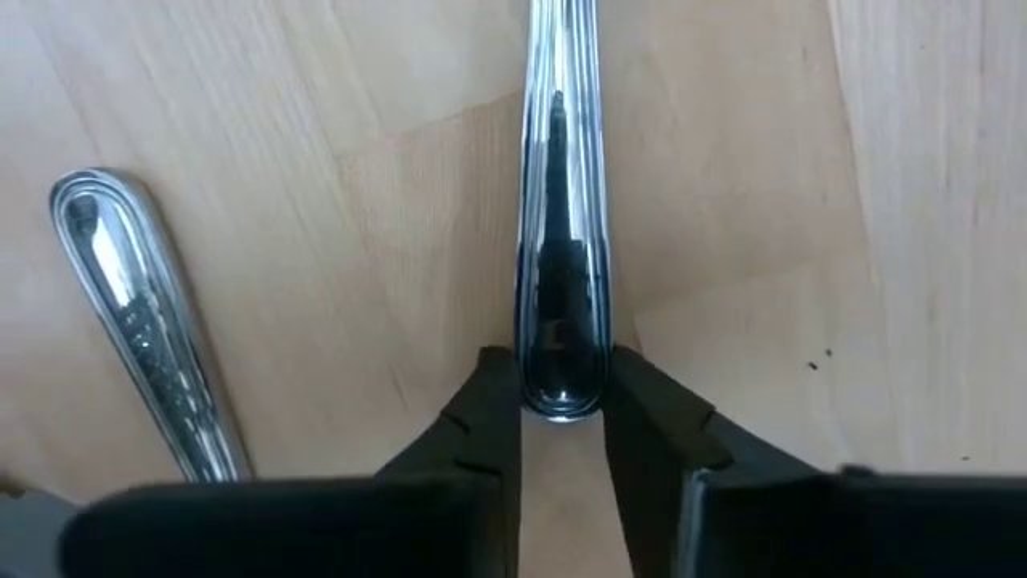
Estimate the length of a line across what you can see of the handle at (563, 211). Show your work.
Real size ≈ 1.4 cm
Opposite edges: (520, 211), (605, 211)
Size in the image = 605 - 520 = 85 px
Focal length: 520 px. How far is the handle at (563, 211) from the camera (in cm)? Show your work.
Depth = focal length · real size / size in the image = 520 · 1.4 / 85 = 8.6 cm
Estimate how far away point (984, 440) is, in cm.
9.4
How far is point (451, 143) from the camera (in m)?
0.086
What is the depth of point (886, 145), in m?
0.082
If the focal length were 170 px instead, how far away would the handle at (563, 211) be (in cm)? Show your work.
Depth = focal length · real size / size in the image = 170 · 1.4 / 85 = 2.8 cm
